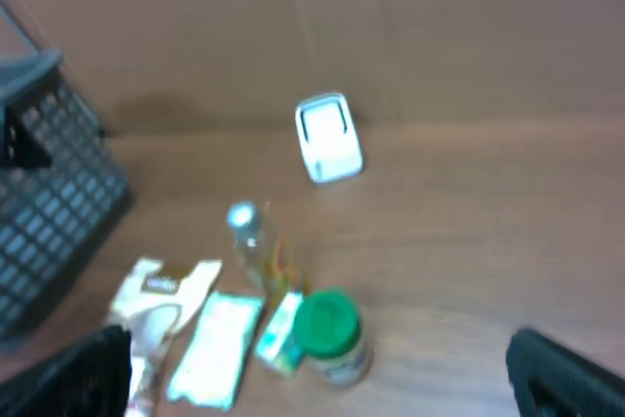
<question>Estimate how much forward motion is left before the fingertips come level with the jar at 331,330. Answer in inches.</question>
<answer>approximately 7.9 in</answer>
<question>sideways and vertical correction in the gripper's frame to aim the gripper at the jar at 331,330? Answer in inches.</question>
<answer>right 0.1 in and down 7.2 in</answer>
